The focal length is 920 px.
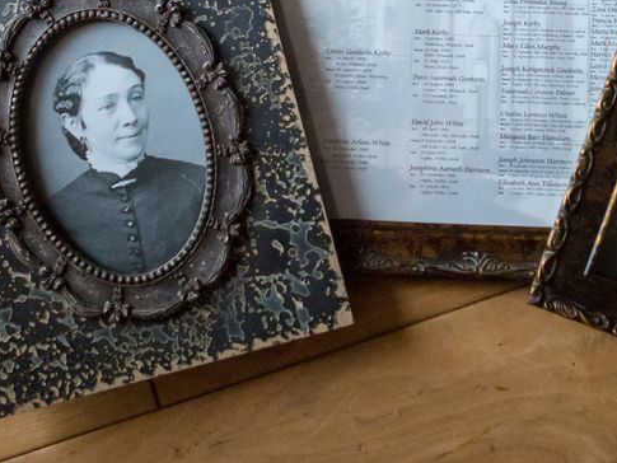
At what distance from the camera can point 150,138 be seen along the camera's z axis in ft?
2.26

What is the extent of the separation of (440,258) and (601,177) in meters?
0.13

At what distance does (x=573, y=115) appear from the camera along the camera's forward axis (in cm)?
67

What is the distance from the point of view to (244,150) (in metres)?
0.68

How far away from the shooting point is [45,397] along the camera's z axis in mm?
701

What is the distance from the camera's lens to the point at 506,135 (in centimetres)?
68

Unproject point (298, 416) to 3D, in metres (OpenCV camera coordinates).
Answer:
(-0.01, 0.14, 0.70)

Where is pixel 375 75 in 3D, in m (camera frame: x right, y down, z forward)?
(0.05, -0.12, 0.69)

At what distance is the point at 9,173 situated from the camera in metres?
0.70

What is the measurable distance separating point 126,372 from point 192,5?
272 millimetres

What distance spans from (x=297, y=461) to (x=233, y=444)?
0.05 m

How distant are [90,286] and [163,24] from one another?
0.65 feet

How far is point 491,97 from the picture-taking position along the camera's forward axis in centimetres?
68

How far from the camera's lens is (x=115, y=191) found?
2.28ft

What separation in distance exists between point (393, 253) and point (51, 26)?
30cm

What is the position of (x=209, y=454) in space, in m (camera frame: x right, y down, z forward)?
(-0.07, 0.17, 0.71)

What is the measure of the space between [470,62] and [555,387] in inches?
10.0

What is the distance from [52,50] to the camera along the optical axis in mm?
699
